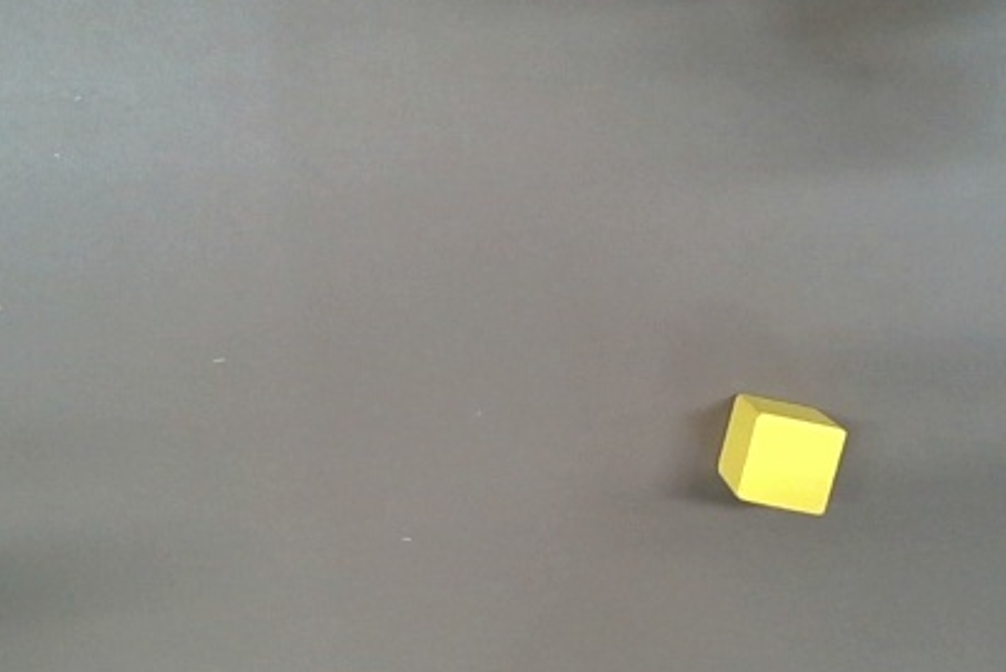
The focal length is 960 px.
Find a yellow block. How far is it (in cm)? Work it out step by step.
Position in the image: (781, 447)
Opposite edges: (727, 440), (835, 469)
Apparent size = sqrt((835 - 727)**2 + (469 - 440)**2) = 112 px
True size ~ 5.9 cm
Depth = focal length * true size / apparent size = 960 * 5.9 / 112 = 50.6 cm
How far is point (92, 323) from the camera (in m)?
0.556
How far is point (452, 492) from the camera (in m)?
0.573
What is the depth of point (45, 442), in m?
0.572
